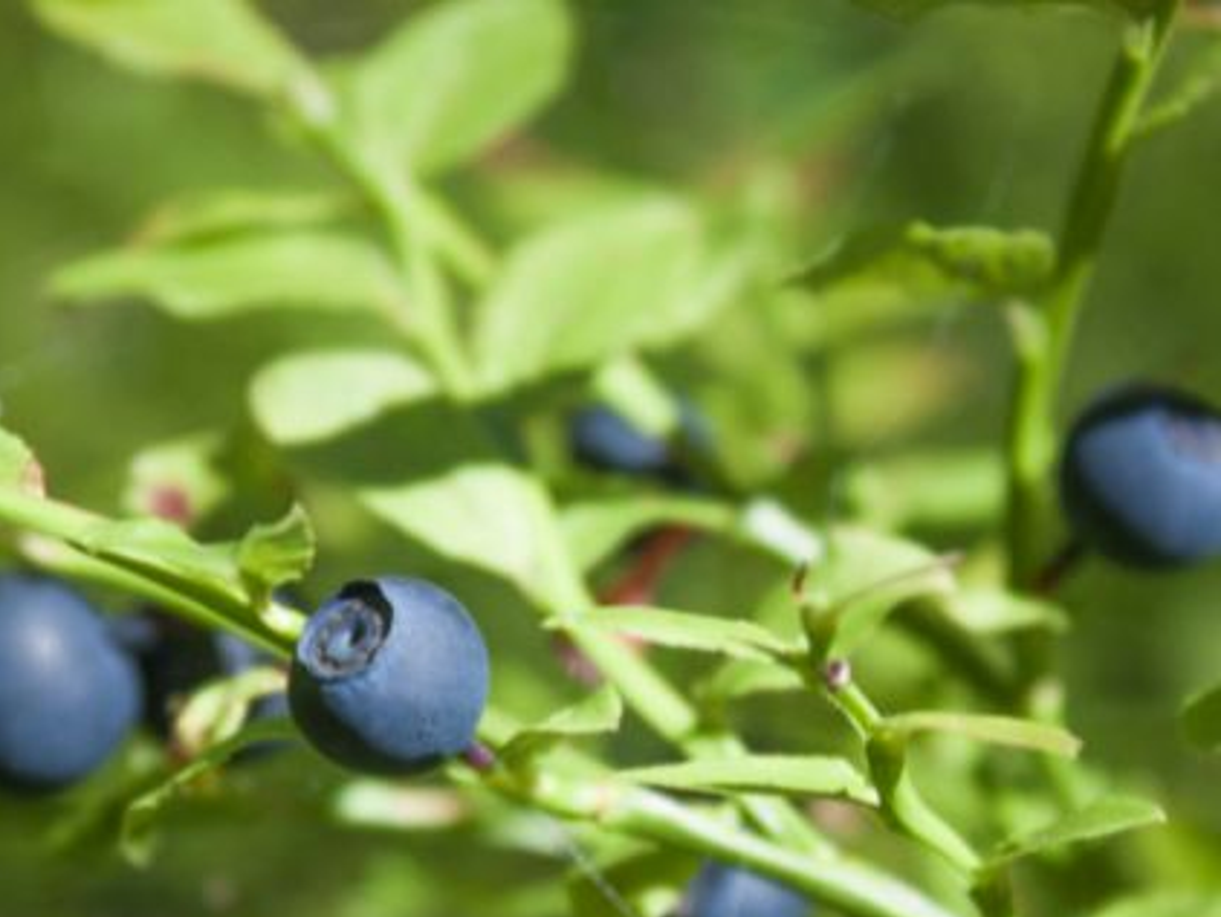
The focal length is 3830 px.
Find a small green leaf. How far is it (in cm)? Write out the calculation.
Position in the image: (238, 276)
Endpoints: (50, 279), (394, 276)
Span in the image = sqrt((394 - 50)^2 + (279 - 276)^2) = 344 px
Physical span ≈ 1.5 cm
Depth = focal length * physical span / span in the image = 3830 * 1.5 / 344 = 16.7 cm
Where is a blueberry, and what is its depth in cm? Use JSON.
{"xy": [24, 684], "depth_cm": 14.3}
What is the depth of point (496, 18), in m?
0.182
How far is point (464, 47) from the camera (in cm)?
18.0
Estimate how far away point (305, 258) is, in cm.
16.7
